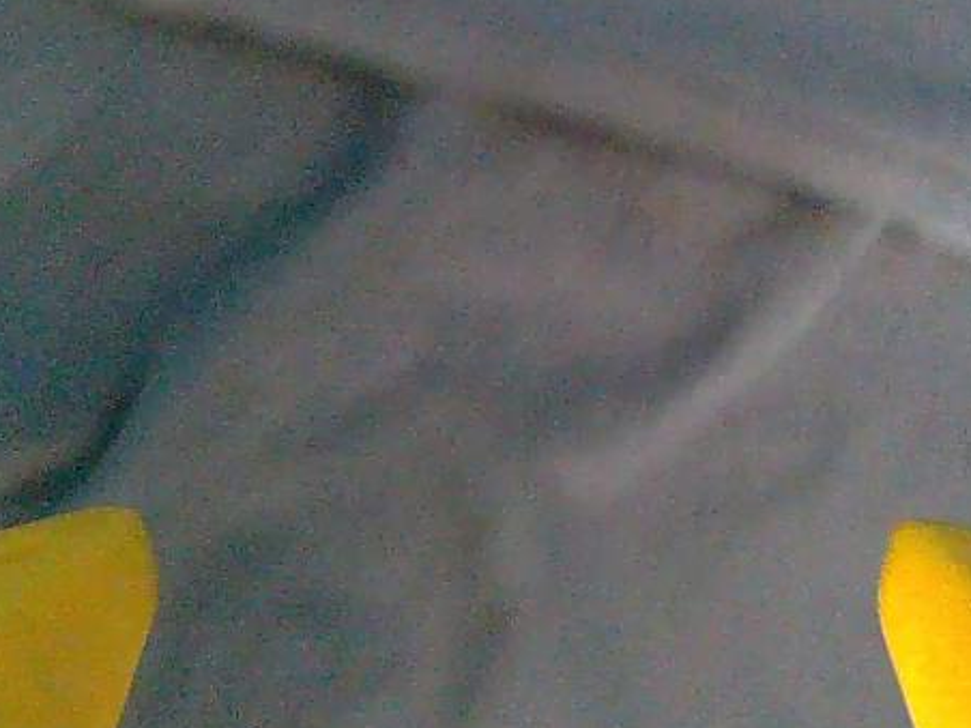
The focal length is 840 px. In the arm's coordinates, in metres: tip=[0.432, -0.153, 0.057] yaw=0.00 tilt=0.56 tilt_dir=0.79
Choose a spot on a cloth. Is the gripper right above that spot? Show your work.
Cloth: at (518, 415)
Spot straight below the gripper: (402, 446)
Offset right in the picture: about 0.020 m
Offset up in the picture: about 0.003 m
Picture right, in the arm's axes = (cos(yaw), sin(yaw)) = (cos(0.00), sin(0.00)) = (1.000, 0.000)
Picture up, in the arm's axes = (-sin(yaw), cos(yaw)) = (0.000, 1.000)
Move = offset right * picture right + offset up * picture up = 0.020 * (1.000, 0.000) + 0.003 * (0.000, 1.000) = (0.020, 0.003) m
New position = tip + move = (0.432, -0.153) + (0.020, 0.003) = (0.452, -0.150) m
Length of the move = sqrt(0.020^2 + 0.003^2) = 0.02022 m
Lined up (within 0.02 m)? 0.02022 >= 0.02, so no
